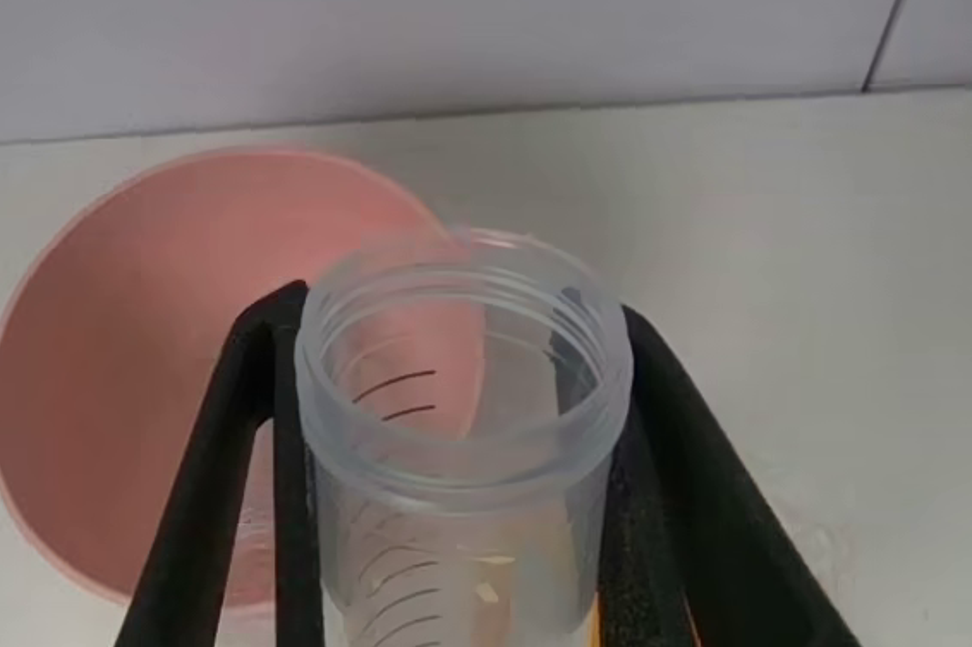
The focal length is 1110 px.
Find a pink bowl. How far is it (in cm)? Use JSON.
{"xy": [234, 220], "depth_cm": 37.4}
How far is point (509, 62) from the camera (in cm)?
40.9
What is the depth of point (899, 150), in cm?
40.1
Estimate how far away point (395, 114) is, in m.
0.44
